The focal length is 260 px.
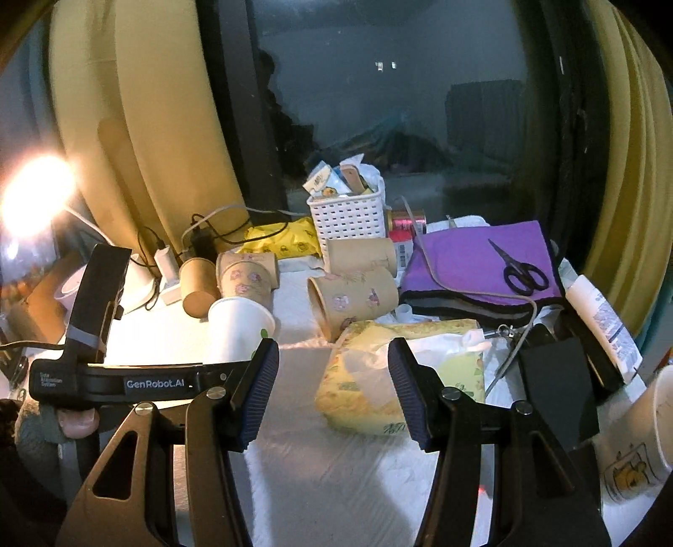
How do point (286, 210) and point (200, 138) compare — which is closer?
point (200, 138)

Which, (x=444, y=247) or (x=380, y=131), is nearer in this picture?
(x=444, y=247)

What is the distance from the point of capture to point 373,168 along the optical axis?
0.365m

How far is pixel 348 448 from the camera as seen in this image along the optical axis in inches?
6.79

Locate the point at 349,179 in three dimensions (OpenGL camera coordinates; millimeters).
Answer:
(23, 133, -339)

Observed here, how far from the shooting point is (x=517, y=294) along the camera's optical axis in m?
0.231

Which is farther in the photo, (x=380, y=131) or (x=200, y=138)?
(x=380, y=131)

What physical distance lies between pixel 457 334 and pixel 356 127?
44.6 centimetres

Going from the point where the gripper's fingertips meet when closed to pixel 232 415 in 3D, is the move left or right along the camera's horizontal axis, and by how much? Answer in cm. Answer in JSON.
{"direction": "left", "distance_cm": 3.3}

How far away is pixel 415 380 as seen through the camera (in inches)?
3.32

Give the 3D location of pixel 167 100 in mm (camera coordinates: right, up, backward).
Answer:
(-261, 276, -273)

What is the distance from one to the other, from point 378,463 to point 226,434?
5.88 inches

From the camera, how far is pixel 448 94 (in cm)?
45.2

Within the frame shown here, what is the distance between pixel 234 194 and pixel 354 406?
384mm

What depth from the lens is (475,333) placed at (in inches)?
6.27

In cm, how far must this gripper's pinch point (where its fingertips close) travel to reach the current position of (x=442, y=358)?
7.8

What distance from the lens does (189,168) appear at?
35.7 cm

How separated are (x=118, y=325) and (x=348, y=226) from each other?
1.505ft

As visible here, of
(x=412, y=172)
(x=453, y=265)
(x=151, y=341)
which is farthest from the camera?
(x=412, y=172)

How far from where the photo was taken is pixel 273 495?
5.60 inches

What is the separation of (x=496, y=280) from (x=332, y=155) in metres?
0.378

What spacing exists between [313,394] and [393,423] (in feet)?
0.299

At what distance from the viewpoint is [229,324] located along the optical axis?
232 mm

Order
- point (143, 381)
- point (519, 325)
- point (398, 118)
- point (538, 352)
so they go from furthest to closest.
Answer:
point (398, 118) → point (519, 325) → point (538, 352) → point (143, 381)

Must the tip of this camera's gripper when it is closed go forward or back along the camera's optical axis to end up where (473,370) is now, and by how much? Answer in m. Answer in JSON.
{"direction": "forward", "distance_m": 0.022}

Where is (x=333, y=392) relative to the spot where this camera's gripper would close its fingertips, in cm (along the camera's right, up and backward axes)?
(-0.1, -4.6, -4.0)

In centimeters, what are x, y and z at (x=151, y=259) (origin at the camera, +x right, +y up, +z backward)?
(-37.1, 3.3, -43.4)
